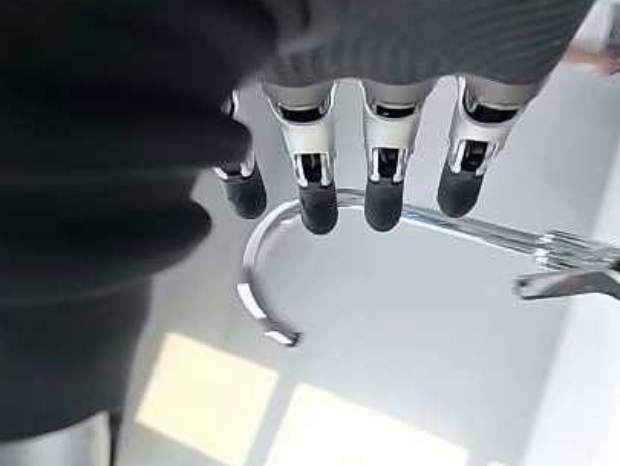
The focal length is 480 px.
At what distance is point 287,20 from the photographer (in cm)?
6.8

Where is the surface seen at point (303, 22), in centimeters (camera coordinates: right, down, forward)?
(-0.1, -2.9, 7.0)

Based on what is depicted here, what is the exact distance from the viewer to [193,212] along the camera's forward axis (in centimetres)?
7.2

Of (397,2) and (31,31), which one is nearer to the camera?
(31,31)

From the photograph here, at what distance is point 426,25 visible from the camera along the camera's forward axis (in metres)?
0.080

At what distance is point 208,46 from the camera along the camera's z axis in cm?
6.0

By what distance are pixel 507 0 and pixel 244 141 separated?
1.79 inches

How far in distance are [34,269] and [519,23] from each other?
0.079 meters

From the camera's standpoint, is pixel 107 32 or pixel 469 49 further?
pixel 469 49

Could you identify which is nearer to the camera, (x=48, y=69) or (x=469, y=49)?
(x=48, y=69)

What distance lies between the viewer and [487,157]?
16.1cm

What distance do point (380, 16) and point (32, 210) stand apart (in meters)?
0.055

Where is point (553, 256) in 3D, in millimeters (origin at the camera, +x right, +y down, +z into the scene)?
(217, 21, 419)

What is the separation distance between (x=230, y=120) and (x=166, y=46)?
0.017m

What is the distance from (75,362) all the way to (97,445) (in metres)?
0.017

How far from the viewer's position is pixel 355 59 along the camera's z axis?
9.0 cm

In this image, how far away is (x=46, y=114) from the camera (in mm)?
52

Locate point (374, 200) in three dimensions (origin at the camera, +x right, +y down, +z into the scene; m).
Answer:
(0.025, -0.012, 0.187)

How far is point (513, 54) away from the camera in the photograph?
3.53 inches

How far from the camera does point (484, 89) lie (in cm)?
11.5

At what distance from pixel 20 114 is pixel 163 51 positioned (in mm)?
16
